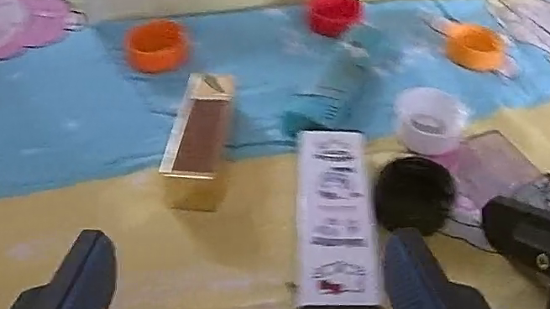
What's the minimum gripper opening that fits around the gold box at (196, 152)?
2.1 centimeters
From the camera, how far is the red cap at (331, 12)?
28.0 centimeters
Find the distance between the white box at (335, 223) and the camera.
16.4 centimeters
